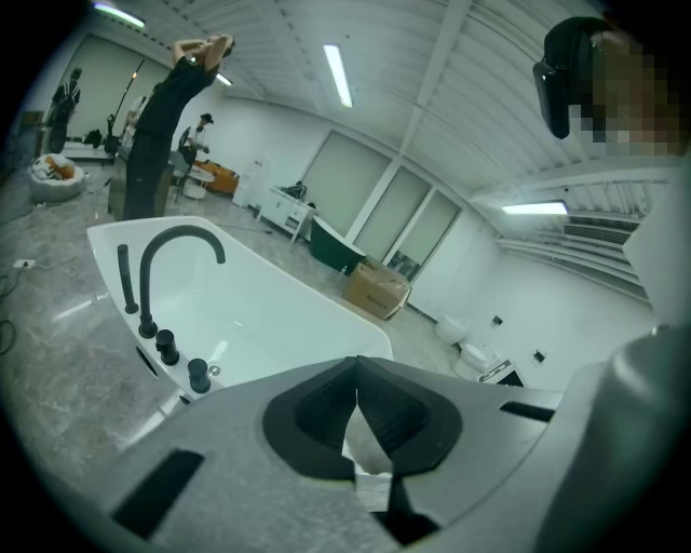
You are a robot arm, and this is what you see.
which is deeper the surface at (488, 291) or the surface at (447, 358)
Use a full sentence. Looking at the surface at (488, 291) and the surface at (447, 358), the one further back is the surface at (488, 291).
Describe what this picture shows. A wide-angle view from a gripper shows a bright room with a white bathtub fitted with black taps, a cardboard box, another dark tub, and several people in the background.
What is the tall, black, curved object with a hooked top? It is a faucet with a curved spout.
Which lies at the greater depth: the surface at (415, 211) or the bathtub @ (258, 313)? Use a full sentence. Of the surface at (415, 211) and the bathtub @ (258, 313), the one sitting further away is the surface at (415, 211).
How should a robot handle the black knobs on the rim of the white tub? Grip a knob gently around its sides and operate it slowly, without forcing it or scratching its finish.
